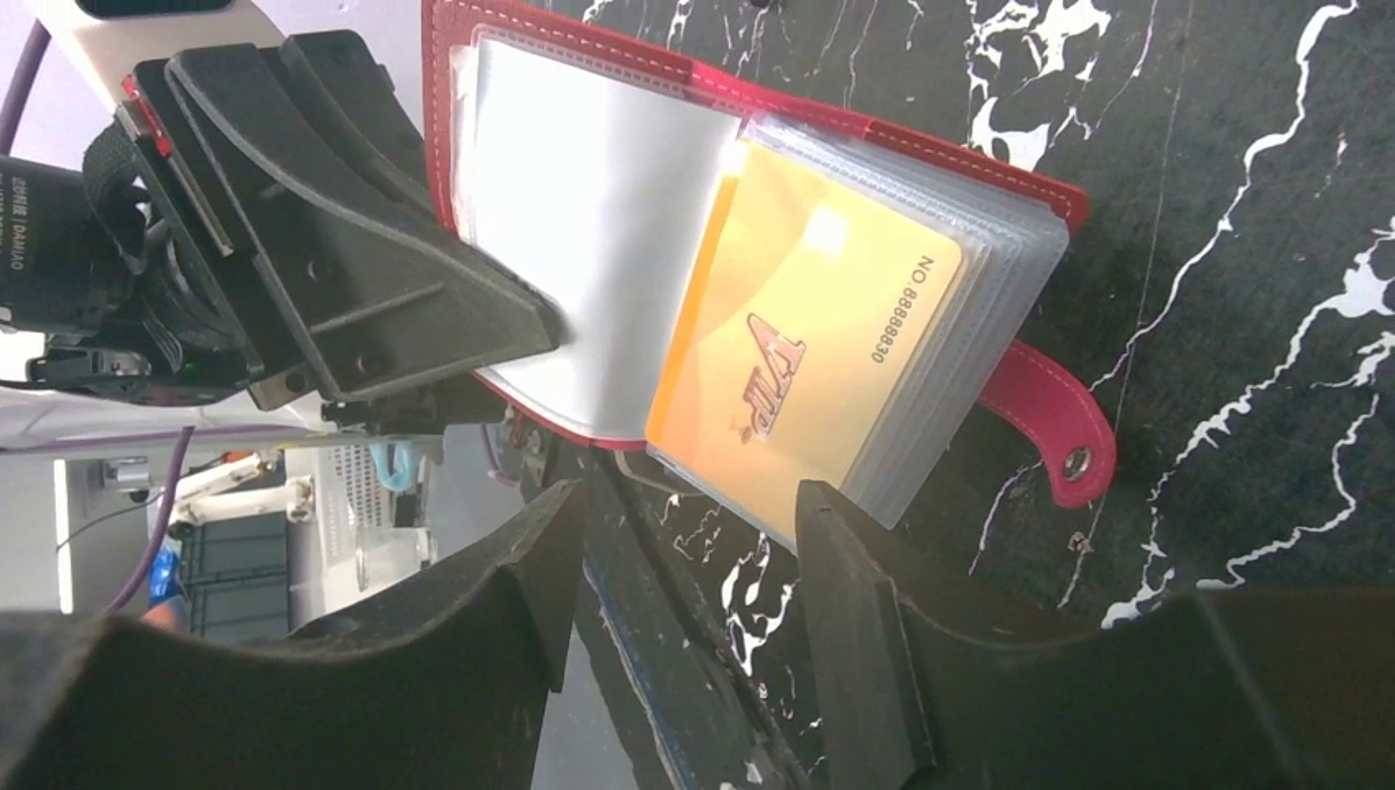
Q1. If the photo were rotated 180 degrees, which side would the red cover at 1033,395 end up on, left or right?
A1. Left

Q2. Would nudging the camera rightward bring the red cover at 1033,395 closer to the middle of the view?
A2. Yes

